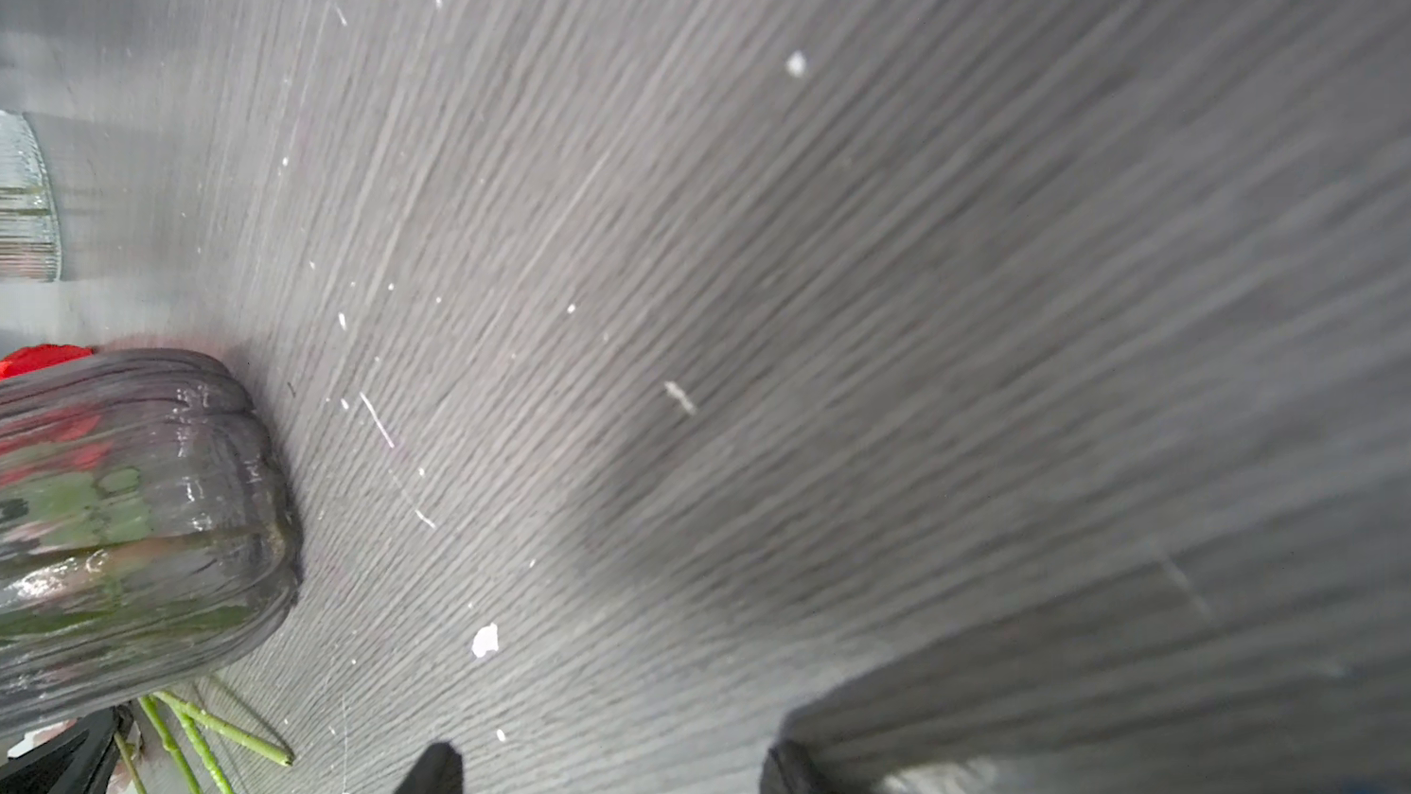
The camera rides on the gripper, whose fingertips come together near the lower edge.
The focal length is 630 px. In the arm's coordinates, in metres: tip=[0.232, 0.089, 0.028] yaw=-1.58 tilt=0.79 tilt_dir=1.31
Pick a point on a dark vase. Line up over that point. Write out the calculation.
Dark vase: pixel (24, 548)
Where the gripper would land: (687, 715)
Error right in the picture ~ -0.157 m
Error up in the picture ~ -0.001 m
Picture right, in the arm's axes = (cos(yaw), sin(yaw)) = (cos(-1.58), sin(-1.58)) = (-0.009, -1.000)
Picture up, in the arm's axes = (-sin(yaw), cos(yaw)) = (1.000, -0.009)
Move = error right * picture right + error up * picture up = -0.157 * (-0.009, -1.000) + (-0.001) * (1.000, -0.009) = (0.000, 0.157) m
Goal = tip + move = (0.232, 0.089) + (0.000, 0.157) = (0.232, 0.246) m
Distance to move = sqrt(0.000**2 + 0.157**2) = 0.157 m
Already lined up (within 0.02 m)? 0.157 >= 0.02, so no
